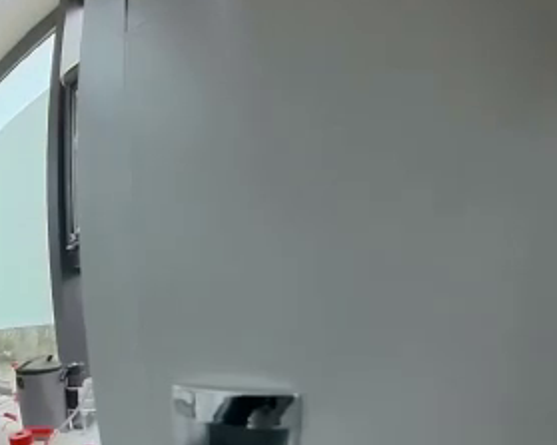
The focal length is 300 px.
Where along the depth axis is the spot at pixel column 120, row 264, counting from the camera?
a: 0.064 m
b: 0.190 m
c: 0.037 m
d: 0.110 m
d

Compute the depth of the spot at pixel column 52, row 366 in camera coordinates.
a: 1.584 m
b: 1.080 m
c: 0.502 m
d: 0.737 m
d

Check: the chrome handle seen at column 234, row 416 nearer than 0.15 m to camera?
a: No
b: Yes
b

i need the depth for the spot at pixel column 330, row 150
a: 0.016 m
b: 0.117 m
c: 0.032 m
d: 0.061 m
b

Give me the direct distance from the spot at pixel column 204, row 212 to the chrome handle seen at column 234, row 416.
a: 0.074 m
b: 0.048 m
a

What is the distance between the spot at pixel column 330, row 150 and the spot at pixel column 52, row 366, measured point to point?
a: 1.087 m
b: 0.444 m
c: 0.694 m
d: 1.701 m
a

Find the distance between the spot at pixel column 262, row 226 and the camera.
a: 0.070 m
b: 0.111 m
c: 0.044 m
d: 0.027 m
b

Along the viewing direction, how far away is the spot at pixel column 274, row 220?
a: 0.111 m
b: 0.159 m
a

